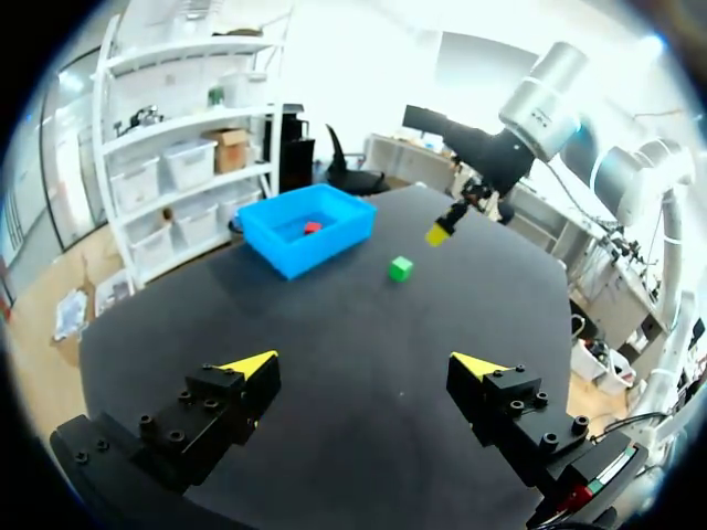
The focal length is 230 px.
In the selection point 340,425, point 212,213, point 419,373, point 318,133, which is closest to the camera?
point 340,425

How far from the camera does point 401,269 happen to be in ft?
1.314

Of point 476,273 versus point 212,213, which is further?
point 212,213

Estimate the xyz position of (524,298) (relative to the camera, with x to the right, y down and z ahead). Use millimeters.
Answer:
(372, 66, 445)

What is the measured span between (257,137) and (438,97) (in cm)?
276.4

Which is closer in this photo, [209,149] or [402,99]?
[209,149]

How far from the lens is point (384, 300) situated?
1.221ft

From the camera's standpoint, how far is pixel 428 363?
0.956 feet

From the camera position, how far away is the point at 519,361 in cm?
30.8

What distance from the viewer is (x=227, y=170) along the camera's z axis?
114.6 centimetres

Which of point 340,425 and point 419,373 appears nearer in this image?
point 340,425

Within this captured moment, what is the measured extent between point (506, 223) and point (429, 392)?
7.903ft

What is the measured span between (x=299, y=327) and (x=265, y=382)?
0.724ft

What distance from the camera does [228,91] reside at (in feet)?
2.856

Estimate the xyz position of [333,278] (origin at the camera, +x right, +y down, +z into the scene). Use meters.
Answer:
(-0.051, 0.014, 0.390)

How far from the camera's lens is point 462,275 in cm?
46.7

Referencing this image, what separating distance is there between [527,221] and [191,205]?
10.524 ft

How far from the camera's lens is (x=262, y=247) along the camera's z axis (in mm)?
382

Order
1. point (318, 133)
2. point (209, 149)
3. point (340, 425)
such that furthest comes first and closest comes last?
point (318, 133) → point (209, 149) → point (340, 425)

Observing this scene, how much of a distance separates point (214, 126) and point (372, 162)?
214.0cm

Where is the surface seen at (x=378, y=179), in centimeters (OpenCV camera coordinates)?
(11.0, -68.1, 165.1)

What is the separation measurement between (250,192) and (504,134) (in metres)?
1.623

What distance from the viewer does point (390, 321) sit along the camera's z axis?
340 millimetres
